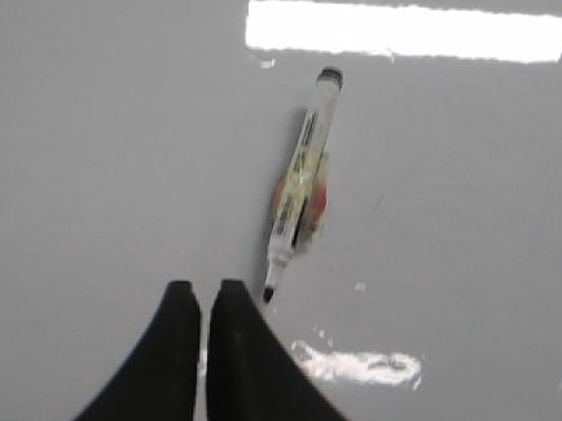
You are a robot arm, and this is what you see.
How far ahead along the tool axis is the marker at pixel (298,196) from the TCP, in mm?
The marker at pixel (298,196) is 221 millimetres ahead.
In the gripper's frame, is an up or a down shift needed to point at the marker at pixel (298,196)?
It's down.
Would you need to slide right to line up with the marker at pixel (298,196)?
Yes
